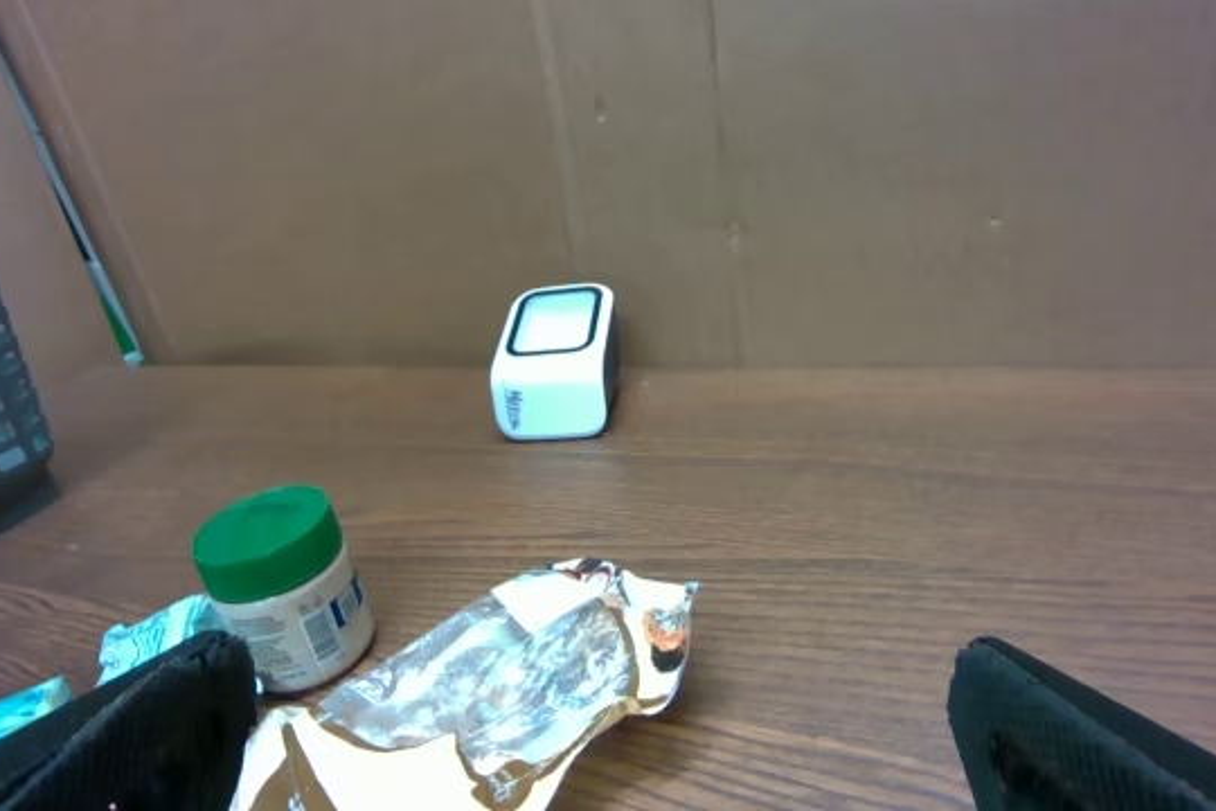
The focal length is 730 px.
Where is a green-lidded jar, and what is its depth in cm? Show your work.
Location: (269, 550)
Edges: (250, 499), (320, 684)
Size in pixels = sqrt((320 - 250)^2 + (684 - 499)^2) = 198 px
Actual size ≈ 9.8 cm
Distance = focal length * actual size / size in pixels = 730 * 9.8 / 198 = 36.1 cm
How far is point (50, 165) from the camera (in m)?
0.90
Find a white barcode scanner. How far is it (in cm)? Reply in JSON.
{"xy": [555, 361], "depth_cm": 55.1}
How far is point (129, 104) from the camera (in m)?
0.80
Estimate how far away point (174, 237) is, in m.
0.87
